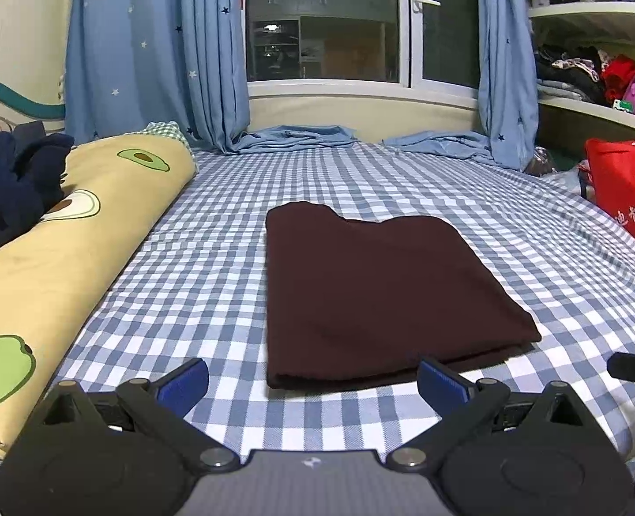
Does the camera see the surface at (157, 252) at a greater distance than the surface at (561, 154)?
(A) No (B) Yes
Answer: A
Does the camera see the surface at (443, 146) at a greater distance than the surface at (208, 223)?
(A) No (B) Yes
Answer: B
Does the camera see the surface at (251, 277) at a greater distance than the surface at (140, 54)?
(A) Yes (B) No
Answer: B
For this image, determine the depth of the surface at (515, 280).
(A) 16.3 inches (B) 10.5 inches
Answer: A
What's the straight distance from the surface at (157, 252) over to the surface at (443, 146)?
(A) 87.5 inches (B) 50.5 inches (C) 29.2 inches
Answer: B
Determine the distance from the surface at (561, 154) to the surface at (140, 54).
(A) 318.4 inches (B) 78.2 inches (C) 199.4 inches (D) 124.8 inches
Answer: B
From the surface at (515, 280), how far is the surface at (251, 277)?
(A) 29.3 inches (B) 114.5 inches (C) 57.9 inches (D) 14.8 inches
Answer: D
